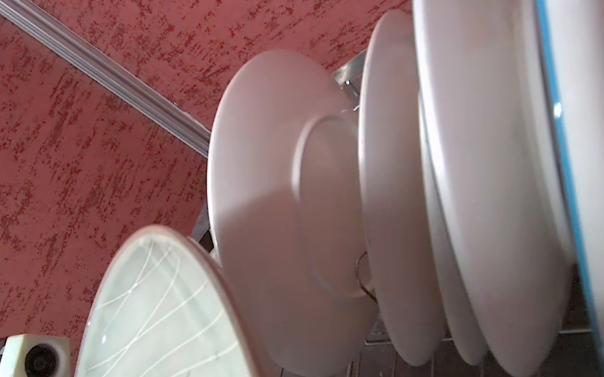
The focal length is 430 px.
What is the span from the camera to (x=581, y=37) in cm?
10.5

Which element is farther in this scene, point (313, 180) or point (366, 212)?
point (313, 180)

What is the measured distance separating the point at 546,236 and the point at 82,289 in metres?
0.721

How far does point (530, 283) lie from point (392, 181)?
61 mm

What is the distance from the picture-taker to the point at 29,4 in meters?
0.708

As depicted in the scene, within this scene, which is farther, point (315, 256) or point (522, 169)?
point (315, 256)

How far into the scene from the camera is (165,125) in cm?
84.4

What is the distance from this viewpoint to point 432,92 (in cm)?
13.2

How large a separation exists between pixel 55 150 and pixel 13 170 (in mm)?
73

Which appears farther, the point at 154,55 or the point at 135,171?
the point at 135,171

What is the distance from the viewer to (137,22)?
678mm

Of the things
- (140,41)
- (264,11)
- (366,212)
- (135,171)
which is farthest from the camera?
(135,171)

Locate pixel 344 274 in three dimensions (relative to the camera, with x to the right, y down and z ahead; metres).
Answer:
(0.024, 0.050, 0.262)

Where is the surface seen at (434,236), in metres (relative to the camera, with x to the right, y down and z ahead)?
(0.046, 0.017, 0.159)

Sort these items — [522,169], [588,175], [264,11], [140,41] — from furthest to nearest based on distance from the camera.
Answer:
[140,41] > [264,11] > [522,169] > [588,175]

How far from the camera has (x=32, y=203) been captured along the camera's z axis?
67.4cm

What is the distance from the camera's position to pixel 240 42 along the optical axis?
2.133 feet

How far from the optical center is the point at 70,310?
2.216ft

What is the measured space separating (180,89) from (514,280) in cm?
73.4

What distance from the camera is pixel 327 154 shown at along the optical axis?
26.8cm

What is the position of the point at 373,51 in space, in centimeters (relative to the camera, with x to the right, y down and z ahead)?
(2.9, -5.4, 19.9)

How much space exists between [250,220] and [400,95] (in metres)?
0.089

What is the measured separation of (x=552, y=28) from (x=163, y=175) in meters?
0.795
